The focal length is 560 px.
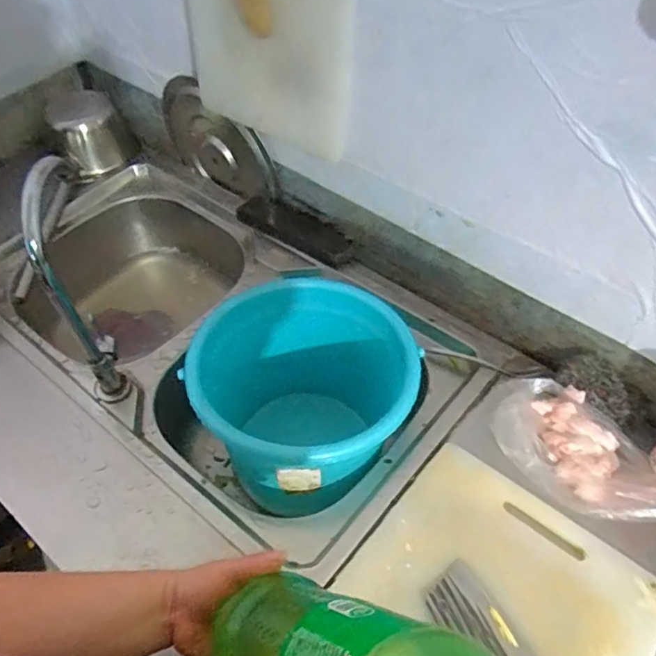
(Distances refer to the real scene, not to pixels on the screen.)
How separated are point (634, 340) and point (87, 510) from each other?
0.68 meters

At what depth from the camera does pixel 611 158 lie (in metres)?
0.57

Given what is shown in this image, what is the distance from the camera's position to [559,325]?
29.76 inches

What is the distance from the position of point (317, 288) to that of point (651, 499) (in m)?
0.47

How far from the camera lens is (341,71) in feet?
2.42

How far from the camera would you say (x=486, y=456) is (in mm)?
665

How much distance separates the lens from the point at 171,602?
0.43 meters

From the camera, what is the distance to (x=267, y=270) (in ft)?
2.97

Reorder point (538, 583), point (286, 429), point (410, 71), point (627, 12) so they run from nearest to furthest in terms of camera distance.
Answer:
point (627, 12) → point (538, 583) → point (410, 71) → point (286, 429)

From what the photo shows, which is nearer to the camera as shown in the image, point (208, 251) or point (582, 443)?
point (582, 443)

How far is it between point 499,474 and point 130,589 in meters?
0.43

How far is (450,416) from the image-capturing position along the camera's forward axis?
727 millimetres

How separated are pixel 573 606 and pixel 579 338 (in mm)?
322

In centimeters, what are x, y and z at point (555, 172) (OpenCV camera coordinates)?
(23.4, -15.9, 61.3)

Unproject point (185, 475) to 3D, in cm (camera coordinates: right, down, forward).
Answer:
(-17.9, 18.5, 67.1)

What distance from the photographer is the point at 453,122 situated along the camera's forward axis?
66.6 cm

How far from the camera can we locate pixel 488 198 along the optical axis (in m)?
0.68

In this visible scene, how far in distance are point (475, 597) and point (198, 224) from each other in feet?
2.79

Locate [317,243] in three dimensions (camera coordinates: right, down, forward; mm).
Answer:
(-20, -139, 944)

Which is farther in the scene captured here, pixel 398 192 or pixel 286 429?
pixel 286 429

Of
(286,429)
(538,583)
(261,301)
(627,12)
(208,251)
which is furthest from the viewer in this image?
(208,251)

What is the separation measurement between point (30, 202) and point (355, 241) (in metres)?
0.48

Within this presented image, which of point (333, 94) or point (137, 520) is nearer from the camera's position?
point (137, 520)
